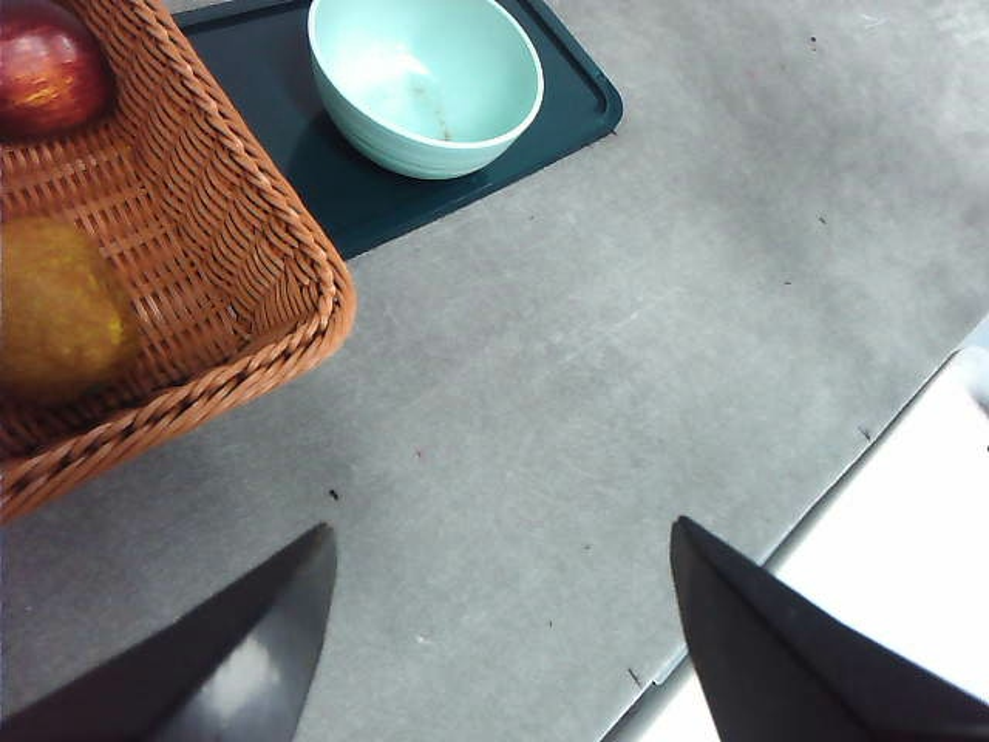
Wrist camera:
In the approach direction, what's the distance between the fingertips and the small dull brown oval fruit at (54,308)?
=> Around 13.0 cm to go.
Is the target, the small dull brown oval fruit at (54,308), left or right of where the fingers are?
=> Left for the small dull brown oval fruit at (54,308).
